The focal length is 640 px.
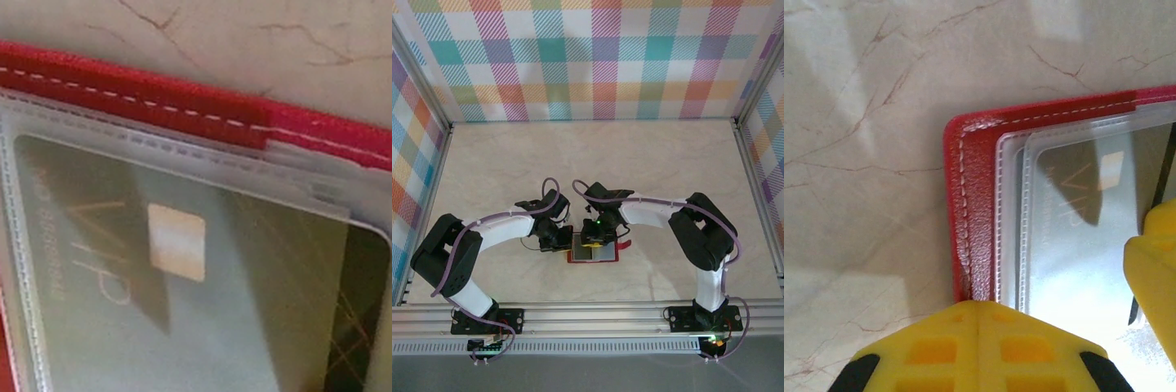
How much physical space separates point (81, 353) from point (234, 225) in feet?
0.155

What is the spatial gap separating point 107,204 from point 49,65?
0.021 meters

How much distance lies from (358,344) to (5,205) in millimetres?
61

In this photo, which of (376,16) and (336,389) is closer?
(376,16)

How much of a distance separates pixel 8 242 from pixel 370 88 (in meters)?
0.068

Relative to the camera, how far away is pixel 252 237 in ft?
0.274

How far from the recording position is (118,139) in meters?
0.088

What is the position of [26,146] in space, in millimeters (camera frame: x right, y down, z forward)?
(-25, -8, 98)

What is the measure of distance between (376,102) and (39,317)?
7.4 centimetres

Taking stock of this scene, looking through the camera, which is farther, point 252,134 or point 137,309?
point 137,309

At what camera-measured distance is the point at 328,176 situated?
7.4 cm

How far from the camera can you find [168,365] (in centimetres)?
10.5

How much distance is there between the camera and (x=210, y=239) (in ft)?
0.287

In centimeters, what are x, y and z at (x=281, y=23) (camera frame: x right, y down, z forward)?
(1.0, -2.0, 7.2)

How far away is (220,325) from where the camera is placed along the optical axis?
0.309 ft

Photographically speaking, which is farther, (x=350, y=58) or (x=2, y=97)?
(x=2, y=97)

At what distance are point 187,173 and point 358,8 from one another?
3.1cm

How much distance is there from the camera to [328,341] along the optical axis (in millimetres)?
85

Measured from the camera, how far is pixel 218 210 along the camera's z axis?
84 mm

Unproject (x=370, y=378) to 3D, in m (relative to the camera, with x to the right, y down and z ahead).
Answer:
(0.024, 0.025, 0.084)

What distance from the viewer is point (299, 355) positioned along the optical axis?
89 mm
